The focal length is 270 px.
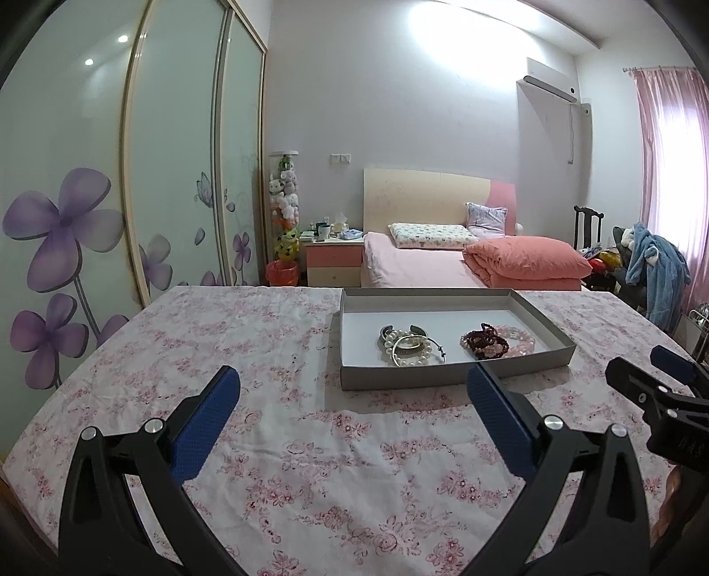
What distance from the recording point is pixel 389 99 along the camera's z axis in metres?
1.963

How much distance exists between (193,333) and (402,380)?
318 mm

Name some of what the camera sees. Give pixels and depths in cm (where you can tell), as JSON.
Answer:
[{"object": "tray", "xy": [452, 375], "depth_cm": 27.9}, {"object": "pearl bracelet", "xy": [410, 350]}, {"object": "table cloth", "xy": [275, 443], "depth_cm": 21.1}]

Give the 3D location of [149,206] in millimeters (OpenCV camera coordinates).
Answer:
(-806, -324, 822)

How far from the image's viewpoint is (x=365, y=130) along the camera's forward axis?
206.8 cm

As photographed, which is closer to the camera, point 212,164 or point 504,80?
point 212,164

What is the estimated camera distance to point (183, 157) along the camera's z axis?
101.0 centimetres

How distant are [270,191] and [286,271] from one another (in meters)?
0.689

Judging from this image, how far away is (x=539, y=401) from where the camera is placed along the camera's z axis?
9.66 inches

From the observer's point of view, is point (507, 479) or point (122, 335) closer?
point (507, 479)

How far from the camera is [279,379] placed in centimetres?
29.5

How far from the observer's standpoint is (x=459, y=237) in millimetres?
1948

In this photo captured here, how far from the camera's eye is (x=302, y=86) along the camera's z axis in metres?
1.891

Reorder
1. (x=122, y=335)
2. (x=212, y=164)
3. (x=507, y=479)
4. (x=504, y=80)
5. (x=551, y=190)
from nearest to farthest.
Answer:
(x=507, y=479)
(x=122, y=335)
(x=212, y=164)
(x=504, y=80)
(x=551, y=190)

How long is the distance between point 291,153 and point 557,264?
80.29 inches

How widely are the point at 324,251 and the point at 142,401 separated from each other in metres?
1.935

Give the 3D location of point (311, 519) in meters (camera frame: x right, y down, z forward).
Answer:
(-0.031, 0.171, 0.146)

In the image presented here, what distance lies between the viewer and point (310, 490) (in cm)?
17.0
